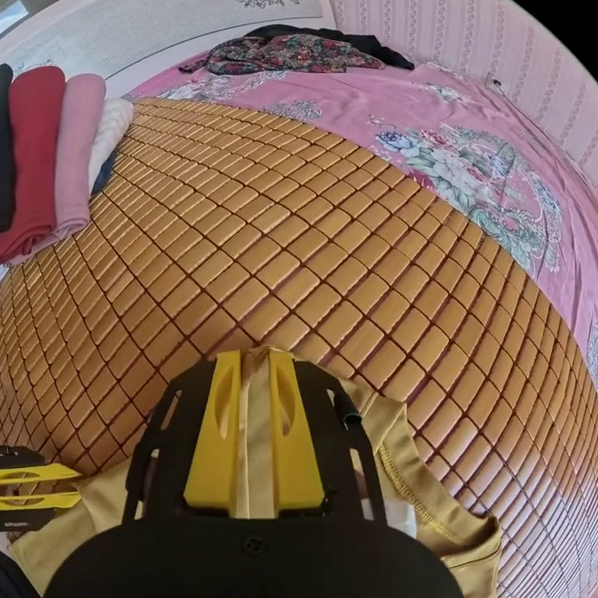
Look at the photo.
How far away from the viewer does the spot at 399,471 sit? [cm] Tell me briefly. The z-distance from the camera to the spot at 399,471 is 15.5cm.
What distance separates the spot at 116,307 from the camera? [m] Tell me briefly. From where the picture was taken, the spot at 116,307 is about 0.211m away.
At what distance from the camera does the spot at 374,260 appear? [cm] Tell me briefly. Looking through the camera, the spot at 374,260 is about 23.4cm away.
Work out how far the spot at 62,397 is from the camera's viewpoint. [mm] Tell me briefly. The z-distance from the camera to the spot at 62,397 is 167mm.
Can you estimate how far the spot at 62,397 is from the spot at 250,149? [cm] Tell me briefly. The direct distance between the spot at 250,149 and the spot at 62,397 works out to 39.3cm.
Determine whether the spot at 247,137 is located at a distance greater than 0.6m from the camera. No
